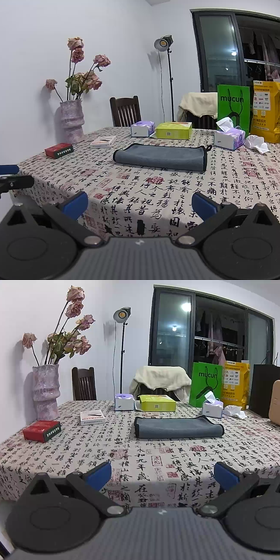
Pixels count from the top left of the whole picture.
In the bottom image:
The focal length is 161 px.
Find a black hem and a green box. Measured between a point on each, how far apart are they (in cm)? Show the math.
Black hem: at (136, 430), depth ≈ 48.4 cm
Green box: at (157, 403), depth ≈ 78.5 cm
Difference in the image plane ≈ 13.1 cm
Depth difference = 78.5 - 48.4 = 30.1 cm
Straight-line distance = sqrt(difference in the image plane^2 + depth difference^2) = sqrt(13.1^2 + 30.1^2) = 32.8 cm
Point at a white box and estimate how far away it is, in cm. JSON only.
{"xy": [92, 418], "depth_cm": 57.4}
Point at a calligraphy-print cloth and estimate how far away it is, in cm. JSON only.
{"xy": [142, 463], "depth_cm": 35.8}
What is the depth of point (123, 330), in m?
1.79
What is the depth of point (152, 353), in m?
2.23
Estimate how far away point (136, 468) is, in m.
0.34
